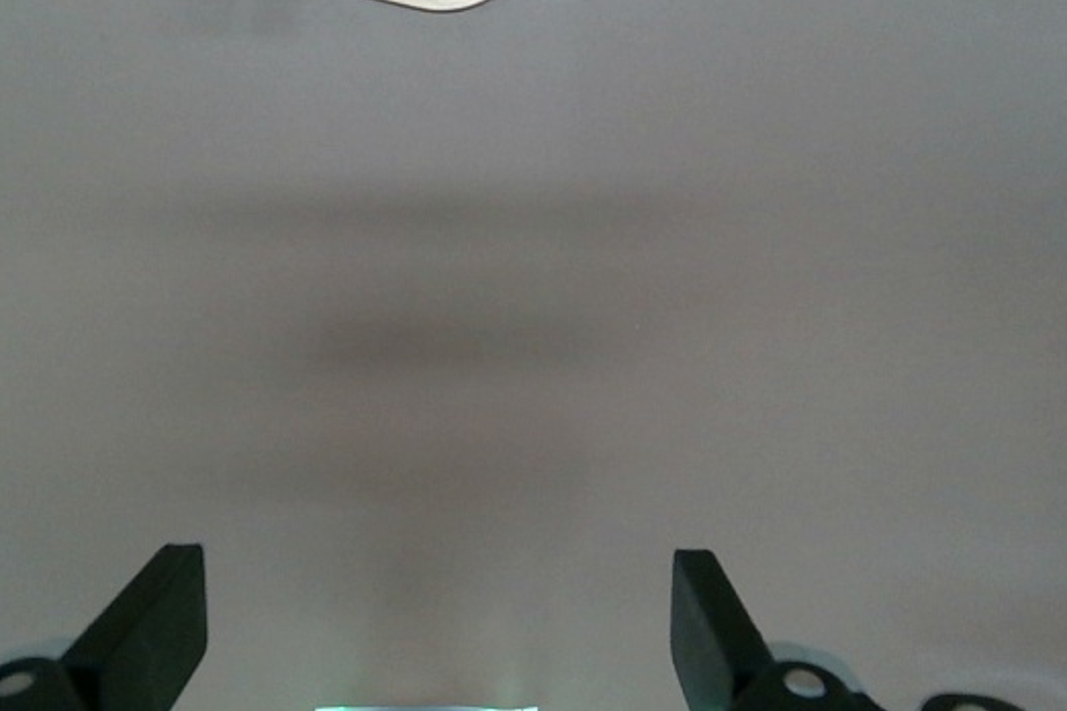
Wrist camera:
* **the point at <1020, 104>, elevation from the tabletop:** 0 mm
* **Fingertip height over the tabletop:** 415 mm
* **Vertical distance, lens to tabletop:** 556 mm
